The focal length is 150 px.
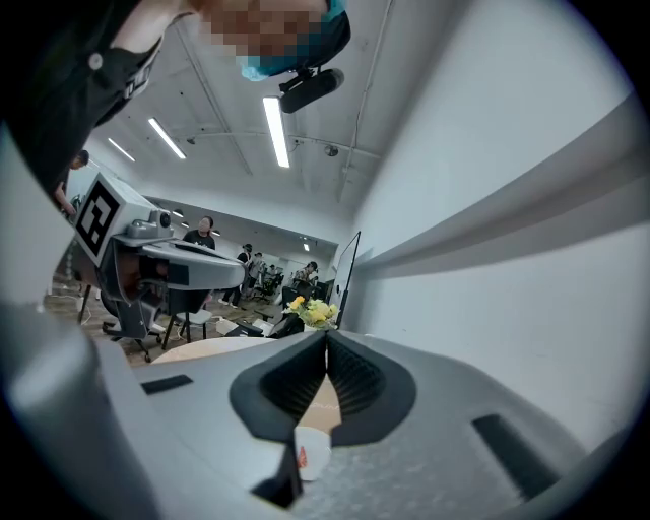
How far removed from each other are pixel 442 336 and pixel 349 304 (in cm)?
184.7

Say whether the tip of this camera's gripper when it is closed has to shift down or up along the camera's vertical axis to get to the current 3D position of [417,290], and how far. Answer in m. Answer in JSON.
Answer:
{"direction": "down", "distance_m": 0.139}

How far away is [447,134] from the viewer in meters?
0.51

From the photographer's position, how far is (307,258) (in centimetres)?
472.4

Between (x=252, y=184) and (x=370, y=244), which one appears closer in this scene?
(x=370, y=244)

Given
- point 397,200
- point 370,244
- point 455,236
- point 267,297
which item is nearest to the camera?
point 455,236

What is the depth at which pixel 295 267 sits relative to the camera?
467.9 cm

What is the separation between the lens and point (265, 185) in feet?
11.56

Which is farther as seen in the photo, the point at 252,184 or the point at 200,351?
the point at 252,184

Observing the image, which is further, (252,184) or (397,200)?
(252,184)

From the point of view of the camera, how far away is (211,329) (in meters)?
1.97

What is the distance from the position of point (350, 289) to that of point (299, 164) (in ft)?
8.77

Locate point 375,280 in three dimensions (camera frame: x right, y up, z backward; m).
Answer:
(0.507, -0.239, -1.534)

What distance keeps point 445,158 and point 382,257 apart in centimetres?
83.0

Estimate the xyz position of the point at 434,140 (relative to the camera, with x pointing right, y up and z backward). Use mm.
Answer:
(603, 655, -627)

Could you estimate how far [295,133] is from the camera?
81.30 inches

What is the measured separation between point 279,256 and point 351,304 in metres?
3.19

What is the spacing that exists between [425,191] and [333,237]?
8.818ft

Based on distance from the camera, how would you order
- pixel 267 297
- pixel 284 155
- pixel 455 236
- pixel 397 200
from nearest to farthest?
pixel 455 236 → pixel 397 200 → pixel 284 155 → pixel 267 297

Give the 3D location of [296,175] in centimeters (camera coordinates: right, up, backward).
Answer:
(-69.9, 191.6, -327.5)

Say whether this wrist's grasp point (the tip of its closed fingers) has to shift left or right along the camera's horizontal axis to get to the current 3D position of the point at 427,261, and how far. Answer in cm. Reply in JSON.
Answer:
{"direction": "right", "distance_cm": 57.5}

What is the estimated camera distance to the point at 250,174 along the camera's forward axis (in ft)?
11.56

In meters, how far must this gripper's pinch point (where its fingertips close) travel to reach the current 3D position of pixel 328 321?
0.59

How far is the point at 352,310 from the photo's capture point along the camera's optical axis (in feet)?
6.77

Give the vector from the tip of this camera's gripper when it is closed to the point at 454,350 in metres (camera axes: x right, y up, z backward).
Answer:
(0.499, -0.305, -0.325)

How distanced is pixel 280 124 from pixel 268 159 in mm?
1695

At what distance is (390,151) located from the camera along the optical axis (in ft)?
4.89
